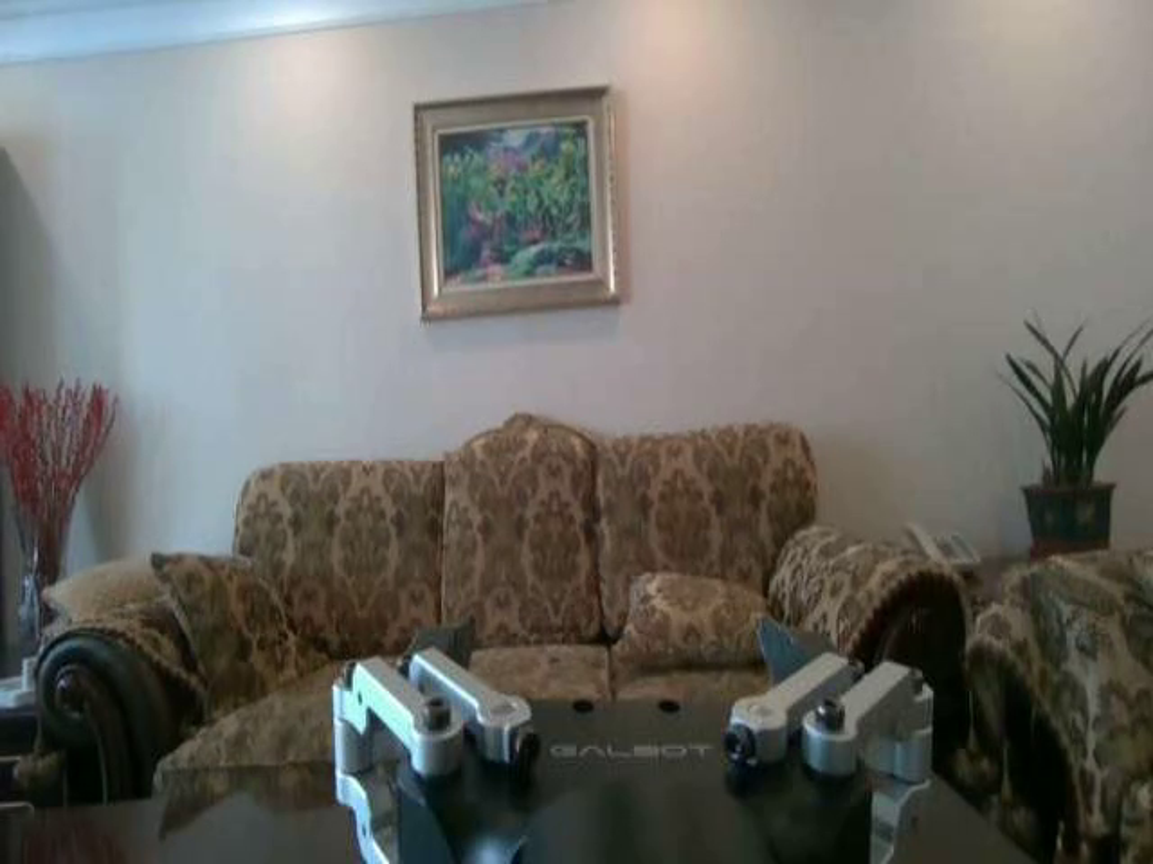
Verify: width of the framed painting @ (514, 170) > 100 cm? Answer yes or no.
No.
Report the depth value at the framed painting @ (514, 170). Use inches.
91.4 in.
